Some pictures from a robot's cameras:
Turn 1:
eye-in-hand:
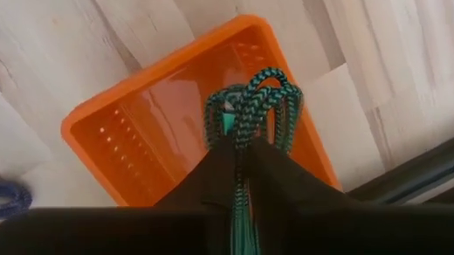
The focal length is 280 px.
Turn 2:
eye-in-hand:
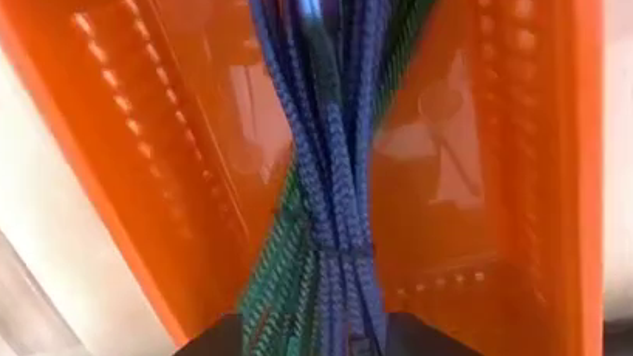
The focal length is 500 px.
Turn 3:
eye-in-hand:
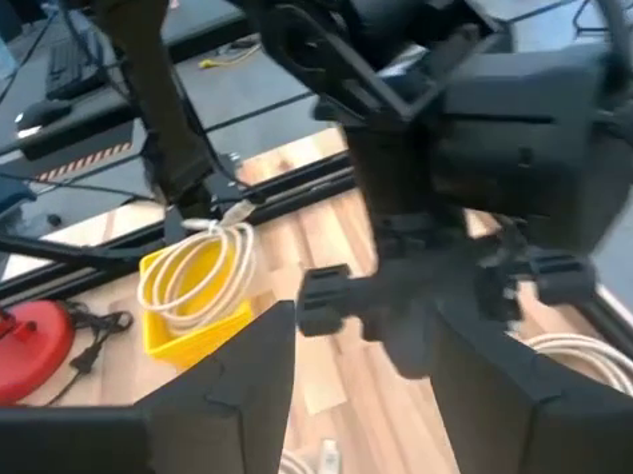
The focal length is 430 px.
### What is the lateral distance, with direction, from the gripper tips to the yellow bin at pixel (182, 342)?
157 millimeters to the left

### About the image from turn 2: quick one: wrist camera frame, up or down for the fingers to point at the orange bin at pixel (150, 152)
up

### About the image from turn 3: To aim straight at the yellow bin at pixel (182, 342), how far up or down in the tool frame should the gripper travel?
198 millimeters down

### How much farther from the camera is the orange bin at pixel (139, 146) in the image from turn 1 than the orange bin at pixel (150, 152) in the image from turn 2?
53 millimeters

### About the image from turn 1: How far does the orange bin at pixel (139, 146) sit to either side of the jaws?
63 millimeters to the left

